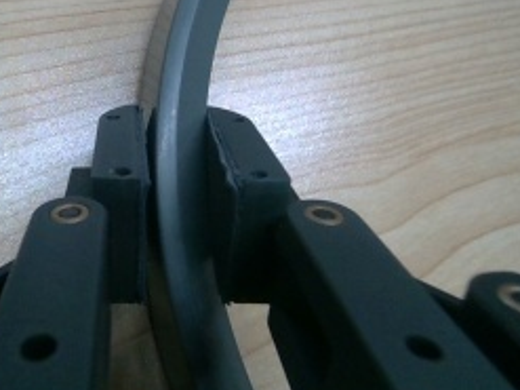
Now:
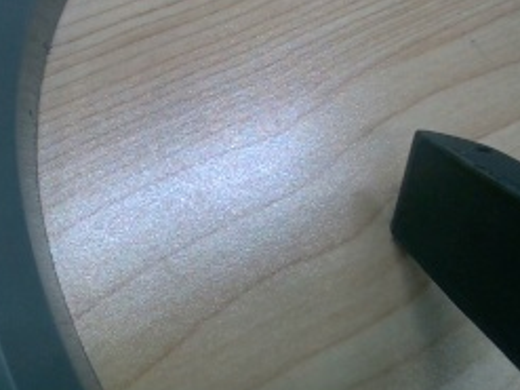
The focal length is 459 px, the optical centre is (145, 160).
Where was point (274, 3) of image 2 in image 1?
[390, 64]
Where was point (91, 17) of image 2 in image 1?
[240, 38]
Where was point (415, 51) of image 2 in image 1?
[489, 136]
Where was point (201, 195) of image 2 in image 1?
hidden
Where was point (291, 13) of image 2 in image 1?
[401, 78]
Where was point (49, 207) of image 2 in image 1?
hidden
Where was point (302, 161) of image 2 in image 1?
[388, 208]
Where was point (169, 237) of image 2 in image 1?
hidden
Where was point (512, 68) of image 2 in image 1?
out of view
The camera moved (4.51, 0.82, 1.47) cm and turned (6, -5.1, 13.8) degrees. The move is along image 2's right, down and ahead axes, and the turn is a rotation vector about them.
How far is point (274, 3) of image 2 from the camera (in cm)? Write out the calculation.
Match in image 1: (390, 64)
Lens distortion: small
With the camera's turn undone = (390, 64) rotated by (-6, 5.1, -13.8) degrees = (413, 48)
Shift in x = 413 − 274 = 139 px
Pixels from centre = 413 − 145 = 268 px
Depth = (focal length × move right − pixels from centre × move ahead) ÷ shift = (459 × 4.51 − 268 × 1.47) ÷ 139 = (2070.09 − 393.96) ÷ 139 = 1676.13 ÷ 139 = 12.1 cm
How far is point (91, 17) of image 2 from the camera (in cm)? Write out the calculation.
Match in image 1: (240, 38)
Lens distortion: small
With the camera's turn undone = (240, 38) rotated by (-6, 5.1, -13.8) degrees = (254, 62)
Shift in x = 254 − 91 = 163 px
Pixels from centre = 254 − 145 = 109 px
Depth = (focal length × move right − pixels from centre × move ahead) ÷ shift = (459 × 4.51 − 109 × 1.47) ÷ 163 = (2070.09 − 160.23) ÷ 163 = 1909.86 ÷ 163 = 11.7 cm
